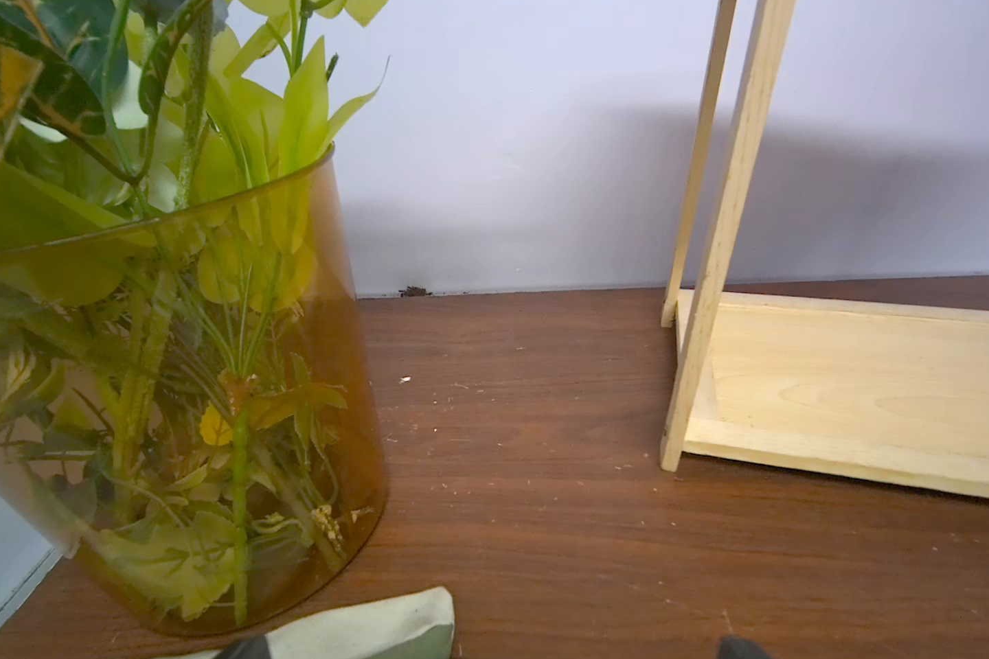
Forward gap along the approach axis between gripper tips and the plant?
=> ~2.9 inches
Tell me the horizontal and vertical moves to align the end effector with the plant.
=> left by 3.7 inches, up by 0.3 inches
